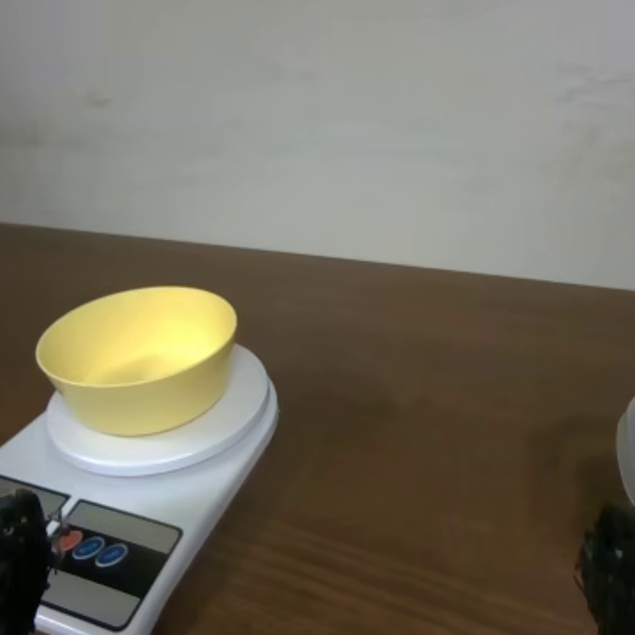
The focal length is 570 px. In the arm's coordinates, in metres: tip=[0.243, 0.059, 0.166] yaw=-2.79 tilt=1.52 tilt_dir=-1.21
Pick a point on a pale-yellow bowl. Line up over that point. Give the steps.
Pale-yellow bowl: pixel (138, 358)
Spot straight below the gripper: below the picture
Error right in the picture ≈ -0.138 m
Error up in the picture ≈ 0.274 m
Picture right, in the arm's axes = (cos(yaw), sin(yaw)) = (cos(-2.79), sin(-2.79)) = (-0.939, -0.344)
Picture up, in the arm's axes = (-sin(yaw), cos(yaw)) = (0.344, -0.939)
Move = error right * picture right + error up * picture up = -0.138 * (-0.939, -0.344) + 0.274 * (0.344, -0.939) = (0.224, -0.210) m
New position = tip + move = (0.243, 0.059) + (0.224, -0.210) = (0.467, -0.151) m
Length of the move = sqrt(0.224^2 + (-0.210)^2) = 0.307 m
Lined up before moving (within 0.02 m)? 0.307 >= 0.02, so no
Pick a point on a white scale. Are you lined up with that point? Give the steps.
White scale: pixel (198, 493)
Spot straight below the gripper: below the picture
Error right in the picture ≈ -0.076 m
Error up in the picture ≈ 0.166 m
Picture right, in the arm's axes = (cos(yaw), sin(yaw)) = (cos(-2.79), sin(-2.79)) = (-0.939, -0.344)
Picture up, in the arm's axes = (-sin(yaw), cos(yaw)) = (0.344, -0.939)
Move = error right * picture right + error up * picture up = -0.076 * (-0.939, -0.344) + 0.166 * (0.344, -0.939) = (0.128, -0.130) m
New position = tip + move = (0.243, 0.059) + (0.128, -0.130) = (0.371, -0.071) m
Length of the move = sqrt(0.128^2 + (-0.130)^2) = 0.182 m
Lined up (within 0.02 m)? 0.182 >= 0.02, so no
